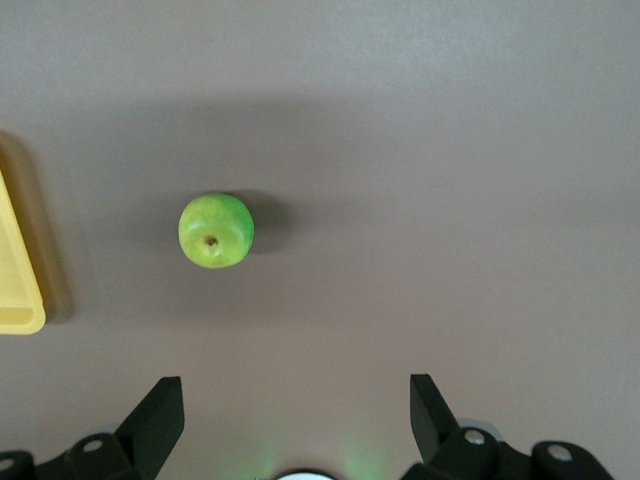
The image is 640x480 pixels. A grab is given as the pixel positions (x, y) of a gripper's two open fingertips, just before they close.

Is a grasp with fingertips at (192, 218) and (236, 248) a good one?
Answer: No

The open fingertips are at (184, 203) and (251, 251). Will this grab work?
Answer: Yes

